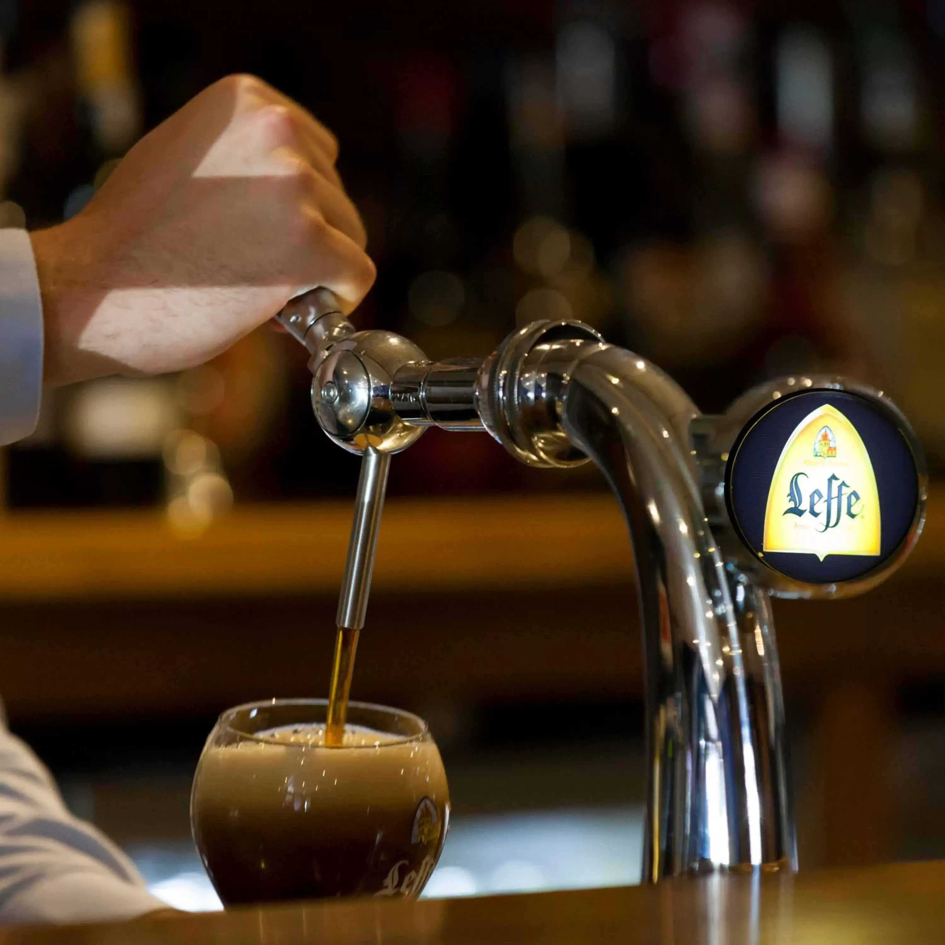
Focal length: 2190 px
**How much greater is the camera distance to the point at (300, 718) than to the beer tap @ (684, 530)? Round it.**
19 centimeters.

**How much greater is the camera distance to the beer glass @ (317, 803) than to the point at (661, 709)? Round it.**
12 centimeters.

**How much greater is the camera distance to the point at (224, 800) than to the point at (876, 480)? Round it.**
15 centimeters.

**If I drew a straight line from the beer glass @ (317, 803) to the beer tap @ (684, 530), how long would it be? Round it.**
21 centimeters.

